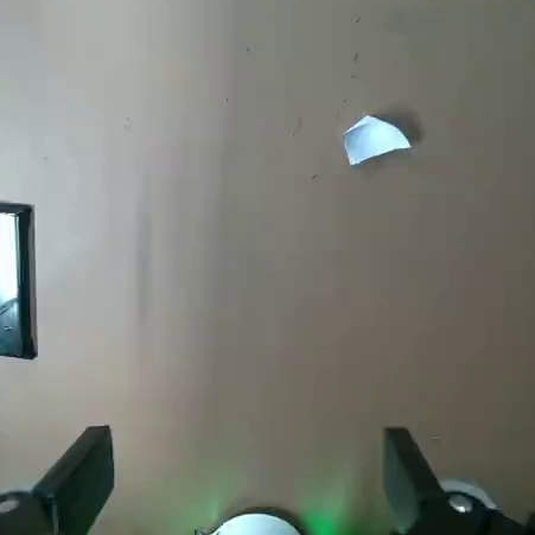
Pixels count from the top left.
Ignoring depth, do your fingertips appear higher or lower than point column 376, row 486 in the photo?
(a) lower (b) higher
b

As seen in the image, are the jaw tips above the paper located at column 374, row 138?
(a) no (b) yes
a

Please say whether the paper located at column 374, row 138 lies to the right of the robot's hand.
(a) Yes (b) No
a

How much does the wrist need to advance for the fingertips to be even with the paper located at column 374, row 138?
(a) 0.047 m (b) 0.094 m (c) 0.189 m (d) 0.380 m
d

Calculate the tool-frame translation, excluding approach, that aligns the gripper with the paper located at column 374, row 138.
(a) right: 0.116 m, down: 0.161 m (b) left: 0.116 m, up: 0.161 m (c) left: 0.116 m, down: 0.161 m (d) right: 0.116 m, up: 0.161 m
d

